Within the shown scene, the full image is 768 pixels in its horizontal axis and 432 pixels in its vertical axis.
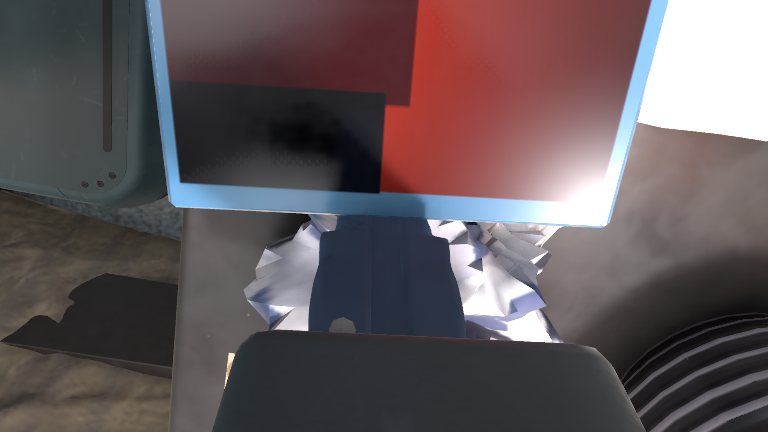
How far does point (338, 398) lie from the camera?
4.4 centimetres

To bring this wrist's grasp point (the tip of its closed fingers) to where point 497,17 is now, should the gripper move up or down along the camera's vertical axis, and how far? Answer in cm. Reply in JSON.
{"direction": "up", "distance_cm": 3.2}

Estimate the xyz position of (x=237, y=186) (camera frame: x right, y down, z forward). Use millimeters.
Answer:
(-32, -6, 133)

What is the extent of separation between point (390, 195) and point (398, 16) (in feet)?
0.125

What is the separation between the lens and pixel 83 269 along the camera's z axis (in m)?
0.940

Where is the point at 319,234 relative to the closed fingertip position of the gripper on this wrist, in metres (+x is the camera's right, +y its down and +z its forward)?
(-0.029, 0.015, 0.117)

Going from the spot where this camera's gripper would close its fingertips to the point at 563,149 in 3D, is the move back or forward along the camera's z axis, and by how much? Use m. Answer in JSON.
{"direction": "back", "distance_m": 0.039}

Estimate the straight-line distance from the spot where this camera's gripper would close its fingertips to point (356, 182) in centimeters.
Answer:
3.6

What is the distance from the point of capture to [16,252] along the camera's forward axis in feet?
3.047

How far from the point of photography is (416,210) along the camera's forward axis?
5.37 inches

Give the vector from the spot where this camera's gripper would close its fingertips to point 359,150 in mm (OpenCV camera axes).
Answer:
(-4, -8, -39)

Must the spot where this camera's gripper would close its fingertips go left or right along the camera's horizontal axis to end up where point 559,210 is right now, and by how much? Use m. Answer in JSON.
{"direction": "right", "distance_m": 0.040}

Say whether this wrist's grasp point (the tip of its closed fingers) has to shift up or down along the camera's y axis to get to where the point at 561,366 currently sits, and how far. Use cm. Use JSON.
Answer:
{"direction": "down", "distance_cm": 1.8}

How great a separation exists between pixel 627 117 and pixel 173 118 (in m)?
0.094

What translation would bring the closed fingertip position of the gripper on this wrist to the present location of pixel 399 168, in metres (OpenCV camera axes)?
(0.004, -0.004, -0.037)

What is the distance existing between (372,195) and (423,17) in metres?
0.039

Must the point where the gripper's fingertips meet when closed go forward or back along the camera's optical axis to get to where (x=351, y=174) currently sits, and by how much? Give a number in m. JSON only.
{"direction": "back", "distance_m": 0.037}

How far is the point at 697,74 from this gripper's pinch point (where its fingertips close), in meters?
0.132

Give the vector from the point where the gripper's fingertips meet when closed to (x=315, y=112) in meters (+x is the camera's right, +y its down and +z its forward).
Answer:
(-0.013, -0.015, -0.043)

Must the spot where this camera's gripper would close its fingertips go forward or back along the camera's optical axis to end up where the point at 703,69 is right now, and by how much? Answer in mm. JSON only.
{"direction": "forward", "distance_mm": 50}
